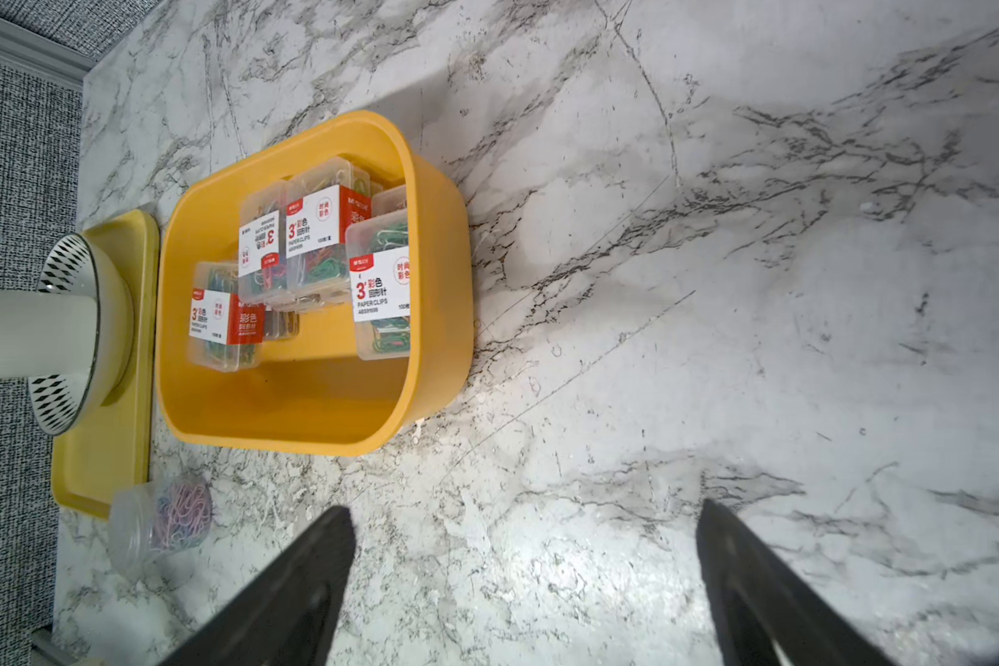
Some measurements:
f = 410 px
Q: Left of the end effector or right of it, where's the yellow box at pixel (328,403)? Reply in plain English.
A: Relative to the end effector, the yellow box at pixel (328,403) falls on the left.
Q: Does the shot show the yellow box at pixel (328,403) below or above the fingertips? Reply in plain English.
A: In the shot, the yellow box at pixel (328,403) is above the fingertips.
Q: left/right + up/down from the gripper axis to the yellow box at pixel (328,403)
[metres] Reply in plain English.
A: The sideways and vertical offset from the gripper's axis to the yellow box at pixel (328,403) is 0.144 metres left and 0.106 metres down.
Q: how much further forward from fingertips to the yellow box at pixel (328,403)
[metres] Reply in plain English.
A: In the gripper's forward direction, the gap from the tips to the yellow box at pixel (328,403) measures 0.169 metres.
